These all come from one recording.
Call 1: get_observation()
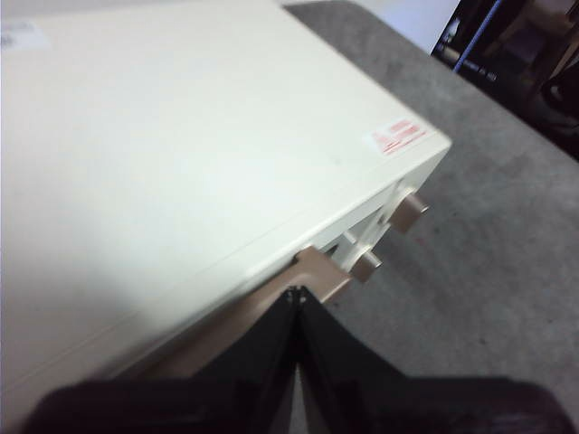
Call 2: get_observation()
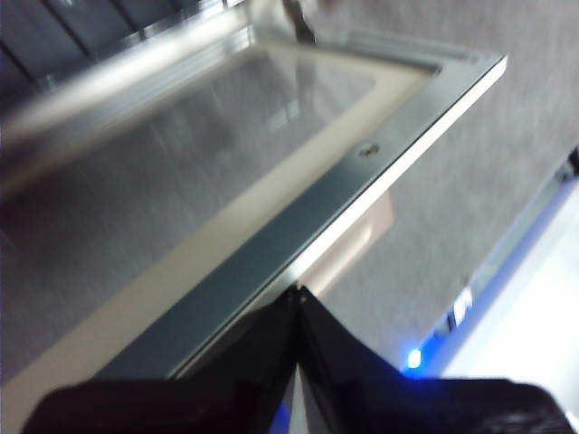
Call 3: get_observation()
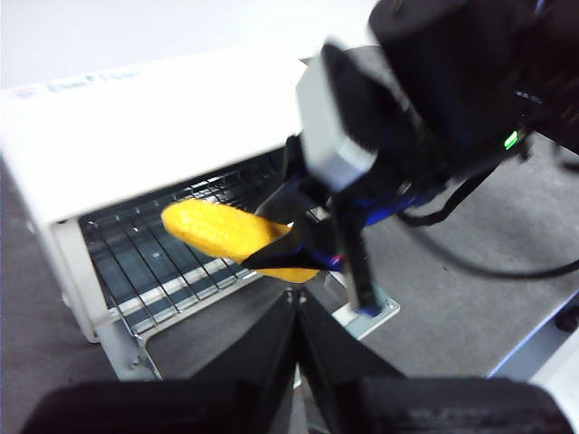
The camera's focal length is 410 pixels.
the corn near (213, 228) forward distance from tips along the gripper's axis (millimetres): 145
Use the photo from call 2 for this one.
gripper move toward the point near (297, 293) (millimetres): 1 to the left, 6 up, 2 forward
